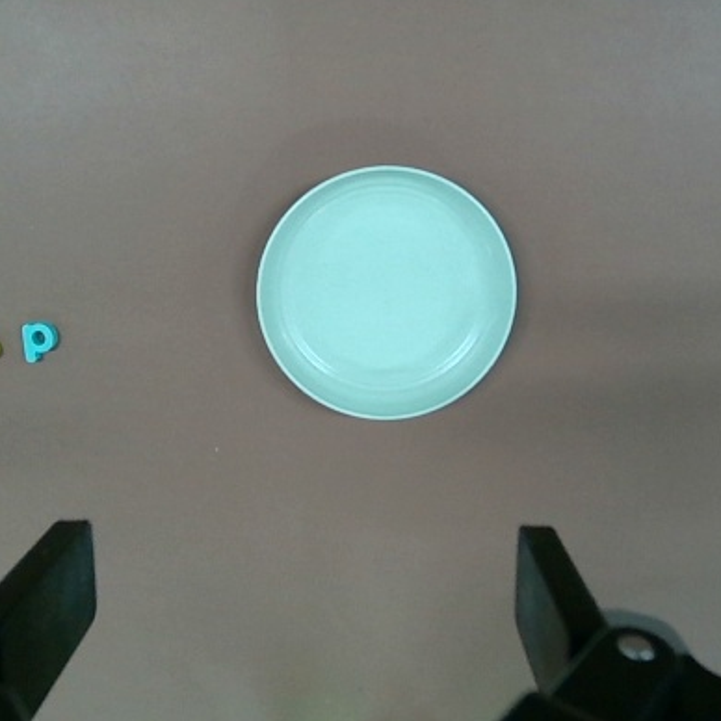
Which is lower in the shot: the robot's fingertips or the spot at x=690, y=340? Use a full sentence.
In the shot, the robot's fingertips appear lower than the spot at x=690, y=340.
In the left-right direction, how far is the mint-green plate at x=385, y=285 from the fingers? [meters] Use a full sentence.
Measured sideways from the fingers, the position of the mint-green plate at x=385, y=285 is 0.035 m right.
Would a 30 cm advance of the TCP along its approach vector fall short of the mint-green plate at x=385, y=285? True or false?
True.
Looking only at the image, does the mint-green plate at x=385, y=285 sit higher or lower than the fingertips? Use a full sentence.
The mint-green plate at x=385, y=285 is higher in the image.
